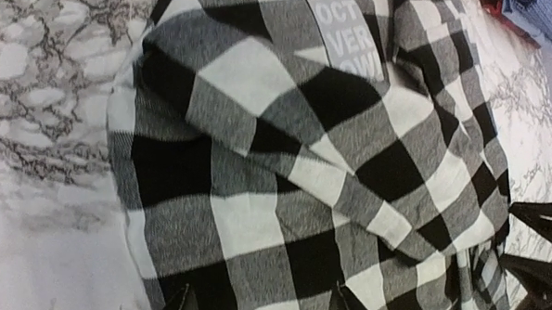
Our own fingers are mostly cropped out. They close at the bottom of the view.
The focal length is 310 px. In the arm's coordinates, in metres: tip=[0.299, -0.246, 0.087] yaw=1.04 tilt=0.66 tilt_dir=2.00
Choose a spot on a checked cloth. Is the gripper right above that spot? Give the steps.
Checked cloth: pixel (280, 175)
Going straight down, the gripper lands at: (209, 254)
Gap right in the picture ~ 0.039 m
Gap up in the picture ~ 0.042 m
Picture right, in the arm's axes = (cos(yaw), sin(yaw)) = (cos(1.04), sin(1.04)) = (0.506, 0.862)
Picture up, in the arm's axes = (-sin(yaw), cos(yaw)) = (-0.862, 0.506)
Move = gap right * picture right + gap up * picture up = 0.039 * (0.506, 0.862) + 0.042 * (-0.862, 0.506) = (-0.016, 0.055) m
Target = tip + move = (0.299, -0.246) + (-0.016, 0.055) = (0.283, -0.191) m
Distance to move = sqrt((-0.016)**2 + 0.055**2) = 0.057 m
Lined up (within 0.02 m)? 0.057 >= 0.02, so no
